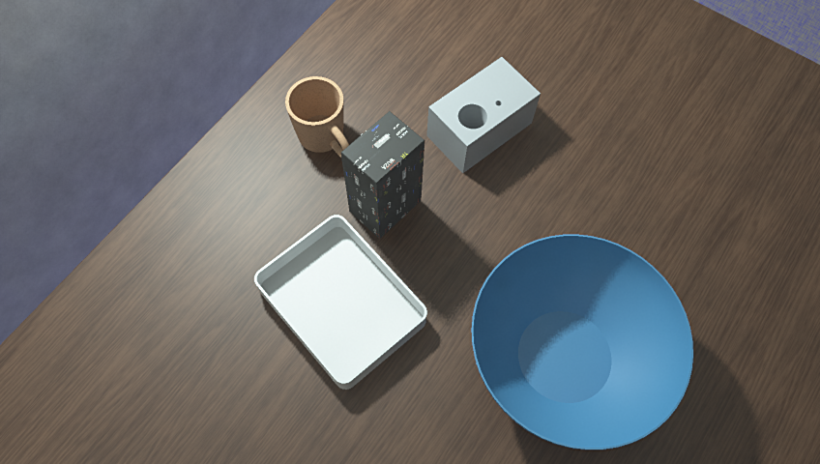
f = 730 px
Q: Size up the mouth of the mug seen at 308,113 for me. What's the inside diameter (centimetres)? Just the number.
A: 6.6
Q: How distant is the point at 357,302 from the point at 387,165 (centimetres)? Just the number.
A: 19.2
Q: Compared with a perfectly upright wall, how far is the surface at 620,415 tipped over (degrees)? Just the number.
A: 41
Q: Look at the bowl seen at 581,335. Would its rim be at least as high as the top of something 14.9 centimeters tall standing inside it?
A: no
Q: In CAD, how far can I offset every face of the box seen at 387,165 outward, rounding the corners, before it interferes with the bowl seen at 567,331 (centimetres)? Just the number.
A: 15.0
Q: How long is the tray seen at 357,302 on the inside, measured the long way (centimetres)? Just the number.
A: 17.4
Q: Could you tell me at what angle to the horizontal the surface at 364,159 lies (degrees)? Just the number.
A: 0
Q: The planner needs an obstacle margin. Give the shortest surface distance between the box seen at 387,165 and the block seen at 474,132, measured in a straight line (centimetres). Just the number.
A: 7.1
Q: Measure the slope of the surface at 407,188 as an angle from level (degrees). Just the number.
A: 90
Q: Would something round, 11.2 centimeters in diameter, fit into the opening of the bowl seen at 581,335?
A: yes
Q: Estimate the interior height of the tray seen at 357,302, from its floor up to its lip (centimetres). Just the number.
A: 3.1
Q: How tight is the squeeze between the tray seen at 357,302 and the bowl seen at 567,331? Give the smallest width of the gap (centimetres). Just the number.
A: 6.9
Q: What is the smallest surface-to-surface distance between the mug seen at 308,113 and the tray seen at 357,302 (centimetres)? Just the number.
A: 8.0
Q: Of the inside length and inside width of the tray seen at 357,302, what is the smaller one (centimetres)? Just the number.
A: 13.2
